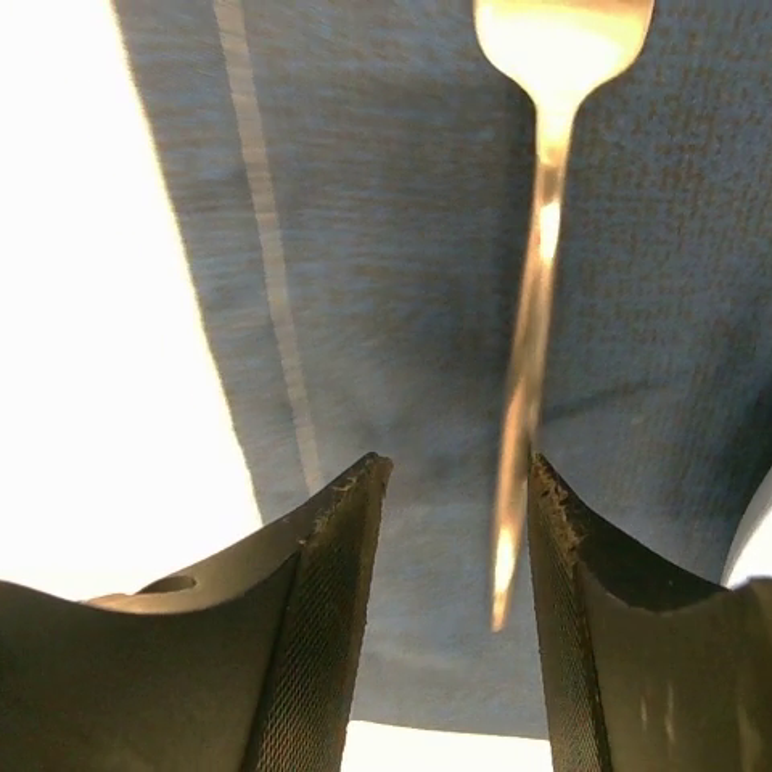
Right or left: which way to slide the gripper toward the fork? Right
